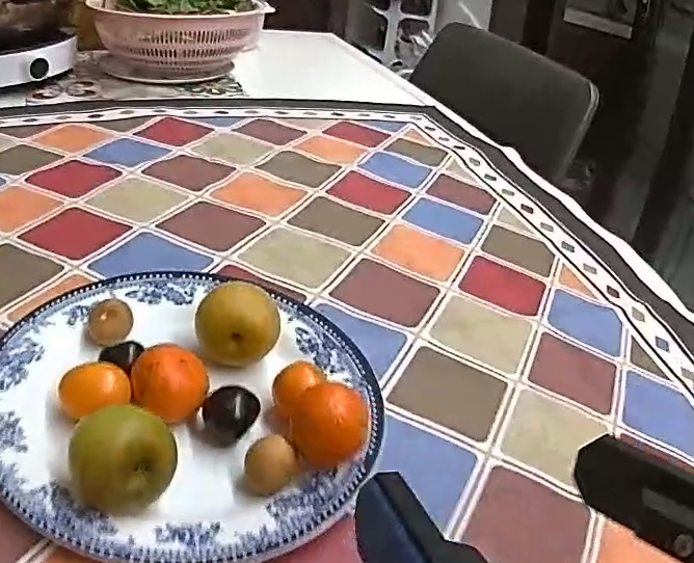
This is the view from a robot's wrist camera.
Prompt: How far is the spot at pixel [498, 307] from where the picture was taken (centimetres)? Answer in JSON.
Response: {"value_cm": 47.9}

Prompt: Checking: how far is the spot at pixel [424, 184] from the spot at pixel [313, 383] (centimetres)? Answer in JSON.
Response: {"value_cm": 37.3}

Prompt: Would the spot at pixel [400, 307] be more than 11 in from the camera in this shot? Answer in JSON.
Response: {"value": true}

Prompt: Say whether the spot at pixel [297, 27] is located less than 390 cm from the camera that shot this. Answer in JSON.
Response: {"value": true}

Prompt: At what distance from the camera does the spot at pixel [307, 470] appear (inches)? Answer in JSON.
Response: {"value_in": 11.9}

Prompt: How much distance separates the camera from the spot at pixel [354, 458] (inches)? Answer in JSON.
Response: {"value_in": 12.1}

